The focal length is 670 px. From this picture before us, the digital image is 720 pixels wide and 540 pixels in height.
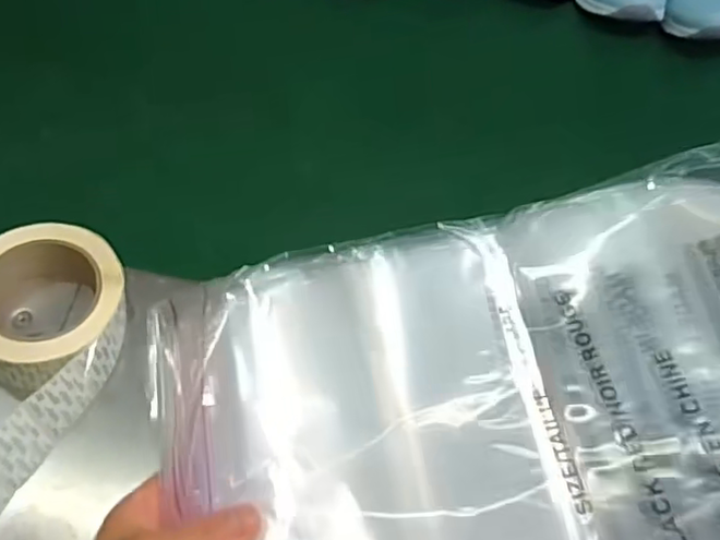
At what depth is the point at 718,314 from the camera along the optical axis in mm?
326

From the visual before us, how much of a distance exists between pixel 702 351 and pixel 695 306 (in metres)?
0.020

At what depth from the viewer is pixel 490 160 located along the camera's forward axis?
3.009 ft

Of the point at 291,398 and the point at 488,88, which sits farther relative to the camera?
the point at 488,88

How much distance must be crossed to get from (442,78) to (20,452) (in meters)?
0.702

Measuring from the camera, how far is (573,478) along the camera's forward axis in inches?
12.14

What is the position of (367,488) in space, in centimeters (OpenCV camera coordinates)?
(0.0, 10.3, 34.1)

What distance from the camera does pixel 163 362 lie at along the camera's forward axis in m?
0.381

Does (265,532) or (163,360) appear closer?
(265,532)

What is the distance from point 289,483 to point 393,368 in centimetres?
7.6

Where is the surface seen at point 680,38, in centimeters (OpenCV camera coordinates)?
(36.9, -27.8, 86.0)

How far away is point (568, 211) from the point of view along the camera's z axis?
1.165ft

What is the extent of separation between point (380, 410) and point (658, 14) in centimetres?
68.6

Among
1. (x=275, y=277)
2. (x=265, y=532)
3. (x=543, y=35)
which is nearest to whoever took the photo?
(x=265, y=532)

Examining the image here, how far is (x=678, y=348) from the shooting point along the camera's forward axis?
0.329 m

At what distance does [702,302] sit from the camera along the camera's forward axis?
1.083 ft

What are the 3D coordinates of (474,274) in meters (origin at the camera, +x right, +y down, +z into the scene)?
(0.054, 0.001, 0.361)

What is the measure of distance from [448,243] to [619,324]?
8.4cm

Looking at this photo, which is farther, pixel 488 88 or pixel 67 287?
pixel 488 88

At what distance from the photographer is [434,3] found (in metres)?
0.878

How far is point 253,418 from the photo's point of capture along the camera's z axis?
0.349m

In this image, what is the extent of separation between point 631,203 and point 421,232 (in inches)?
3.84

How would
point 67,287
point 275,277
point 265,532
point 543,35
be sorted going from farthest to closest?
point 543,35 > point 67,287 > point 275,277 > point 265,532
